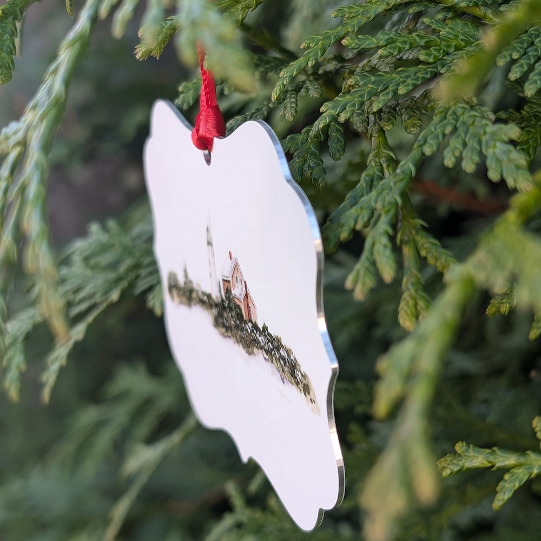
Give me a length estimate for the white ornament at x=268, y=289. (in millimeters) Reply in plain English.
In real life, the white ornament at x=268, y=289 is about 82 mm long.
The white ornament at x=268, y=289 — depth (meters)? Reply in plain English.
Relative to the camera, the white ornament at x=268, y=289 sits at a depth of 0.16 m.
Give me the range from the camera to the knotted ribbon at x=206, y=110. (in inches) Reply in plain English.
Looking through the camera, the knotted ribbon at x=206, y=110 is about 7 in away.
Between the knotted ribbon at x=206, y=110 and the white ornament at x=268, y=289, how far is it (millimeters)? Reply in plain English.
Measured point to point, the white ornament at x=268, y=289 and the knotted ribbon at x=206, y=110 are 37 mm apart.
